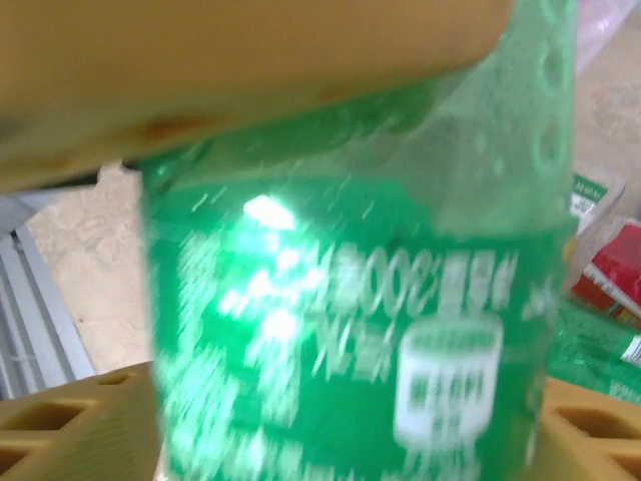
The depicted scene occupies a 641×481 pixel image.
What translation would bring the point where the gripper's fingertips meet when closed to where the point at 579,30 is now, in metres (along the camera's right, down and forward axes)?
(0.141, -0.146, 0.118)

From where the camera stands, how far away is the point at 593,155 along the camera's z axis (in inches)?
14.56

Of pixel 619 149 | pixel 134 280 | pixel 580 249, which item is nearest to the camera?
pixel 580 249

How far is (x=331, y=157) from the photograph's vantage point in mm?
45

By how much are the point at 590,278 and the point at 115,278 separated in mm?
449

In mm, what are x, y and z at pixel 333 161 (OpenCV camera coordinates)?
(2, -9, 45)

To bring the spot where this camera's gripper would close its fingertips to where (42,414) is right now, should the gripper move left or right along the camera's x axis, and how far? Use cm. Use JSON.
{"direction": "left", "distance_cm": 5.1}

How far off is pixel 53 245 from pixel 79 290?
98mm

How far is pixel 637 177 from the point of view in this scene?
0.35 m

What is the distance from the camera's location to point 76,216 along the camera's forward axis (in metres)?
0.52

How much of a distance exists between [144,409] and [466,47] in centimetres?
8.7

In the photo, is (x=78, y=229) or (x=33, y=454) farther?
(x=78, y=229)

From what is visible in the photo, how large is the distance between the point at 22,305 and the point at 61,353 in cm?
10.6

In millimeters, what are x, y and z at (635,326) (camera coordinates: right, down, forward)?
(211, 59, 260)

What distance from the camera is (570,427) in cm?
6.2

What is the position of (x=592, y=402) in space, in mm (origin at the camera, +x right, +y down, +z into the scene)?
(50, 30, 71)

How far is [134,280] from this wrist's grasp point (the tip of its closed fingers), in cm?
39.3

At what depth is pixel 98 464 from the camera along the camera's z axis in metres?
0.07

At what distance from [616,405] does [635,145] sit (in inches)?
15.69

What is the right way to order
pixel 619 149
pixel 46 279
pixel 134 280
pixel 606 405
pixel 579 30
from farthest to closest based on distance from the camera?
pixel 46 279, pixel 134 280, pixel 619 149, pixel 579 30, pixel 606 405

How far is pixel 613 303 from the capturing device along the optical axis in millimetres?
266

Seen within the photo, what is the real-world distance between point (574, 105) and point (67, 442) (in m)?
0.48

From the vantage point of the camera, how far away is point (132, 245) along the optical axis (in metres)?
0.46

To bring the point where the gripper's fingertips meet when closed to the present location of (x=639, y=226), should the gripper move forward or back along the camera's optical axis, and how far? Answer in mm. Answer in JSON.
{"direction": "forward", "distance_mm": 172}

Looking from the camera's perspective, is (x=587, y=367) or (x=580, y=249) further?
(x=580, y=249)

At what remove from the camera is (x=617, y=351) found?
24.4 cm

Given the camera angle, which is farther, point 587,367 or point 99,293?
point 99,293
